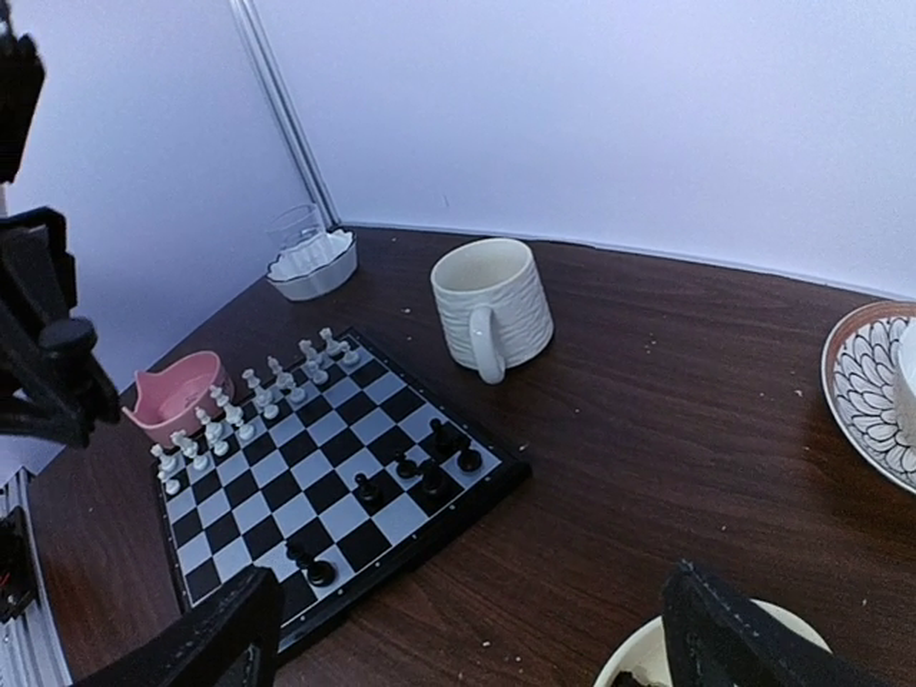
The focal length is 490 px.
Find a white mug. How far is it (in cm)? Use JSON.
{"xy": [491, 301], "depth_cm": 38.8}
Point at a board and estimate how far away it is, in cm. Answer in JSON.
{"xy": [281, 487], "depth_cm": 36.6}
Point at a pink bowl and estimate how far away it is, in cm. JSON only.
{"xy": [169, 394], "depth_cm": 53.1}
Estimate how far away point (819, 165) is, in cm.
36.0
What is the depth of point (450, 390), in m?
0.432
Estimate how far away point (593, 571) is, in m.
0.266
